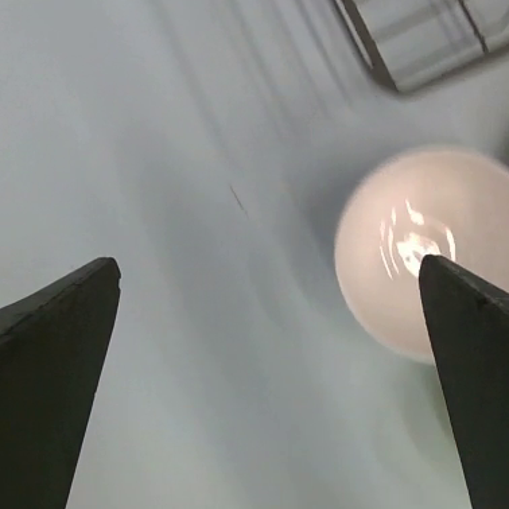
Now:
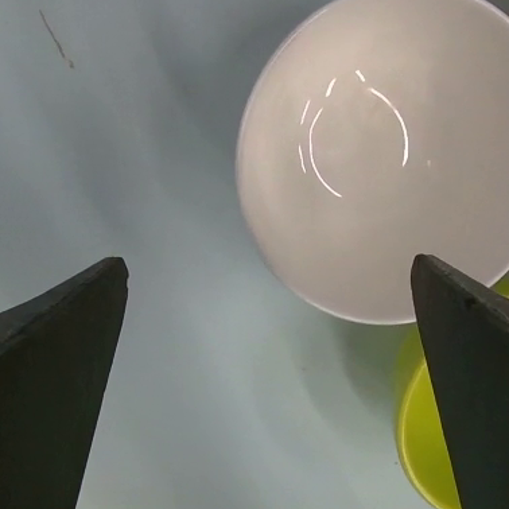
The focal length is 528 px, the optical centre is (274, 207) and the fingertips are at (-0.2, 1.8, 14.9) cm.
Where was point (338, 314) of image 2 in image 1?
[413, 356]
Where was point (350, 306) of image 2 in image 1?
[422, 350]
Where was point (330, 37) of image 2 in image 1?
[383, 186]
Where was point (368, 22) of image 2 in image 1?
[410, 174]
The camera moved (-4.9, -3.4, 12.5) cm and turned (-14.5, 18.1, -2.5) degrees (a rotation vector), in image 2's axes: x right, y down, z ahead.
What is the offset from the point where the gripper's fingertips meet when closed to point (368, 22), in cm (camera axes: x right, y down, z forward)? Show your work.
In image 1: (410, 174)
Lens distortion: small
Corrected for the turn = (410, 174) rotated by (14.5, -18.1, 2.5) degrees = (246, 39)
Shift in x = 246 - 368 = -122 px
Pixels from centre = 246 - 274 = -28 px
Depth = (focal length * move right - pixels from centre * move ahead) / shift = (528 * (-4.9) - (-28) * 12.5) / (-122) = (-2587.2 - (-350)) / (-122) = -2237.2 / (-122) = 18.3 cm
Right of the camera = (x - centre x) * depth / focal length = (368 - 274) * 18.3 / 528 = 3.3 cm
Down from the camera = (y - centre y) * depth / focal length = (22 - 207) * 18.3 / 528 = -6.4 cm
Offset = (right, down, depth) - fingertips = (3.3, -6.4, 18.3) - (-0.2, 1.8, 14.9) = (3.5, -8.2, 3.4) cm
Between the fingers? no
